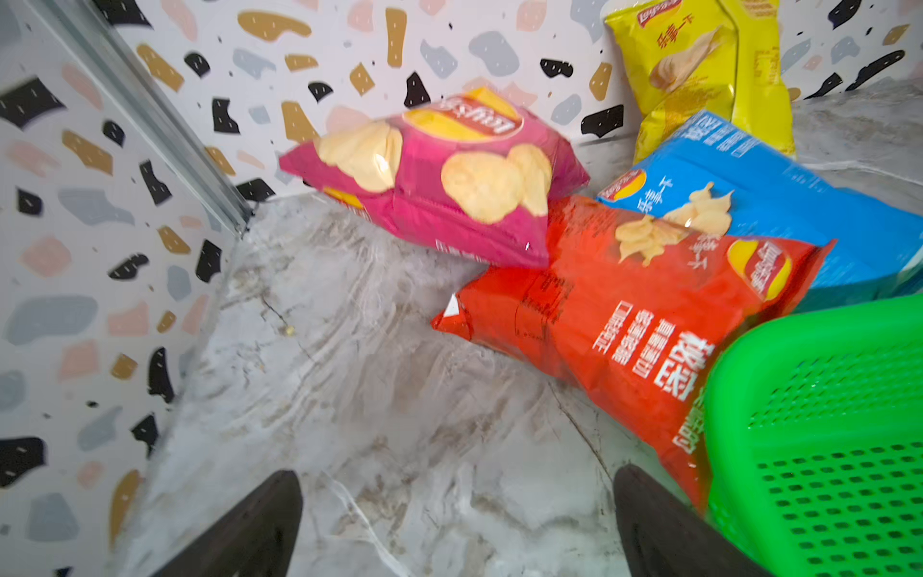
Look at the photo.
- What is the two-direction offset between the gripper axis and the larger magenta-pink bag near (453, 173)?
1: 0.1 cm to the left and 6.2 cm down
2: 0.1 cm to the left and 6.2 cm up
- 2
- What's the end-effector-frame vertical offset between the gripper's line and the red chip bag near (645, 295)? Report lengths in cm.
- 0.5 cm up
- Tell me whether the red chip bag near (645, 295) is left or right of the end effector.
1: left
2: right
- 2
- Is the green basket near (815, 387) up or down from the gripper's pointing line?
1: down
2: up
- 1
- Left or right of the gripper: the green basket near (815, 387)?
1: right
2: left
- 1
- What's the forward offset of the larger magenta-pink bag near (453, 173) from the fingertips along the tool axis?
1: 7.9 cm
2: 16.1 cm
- 2
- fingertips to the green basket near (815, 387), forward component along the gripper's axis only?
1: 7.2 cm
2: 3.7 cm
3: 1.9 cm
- 1
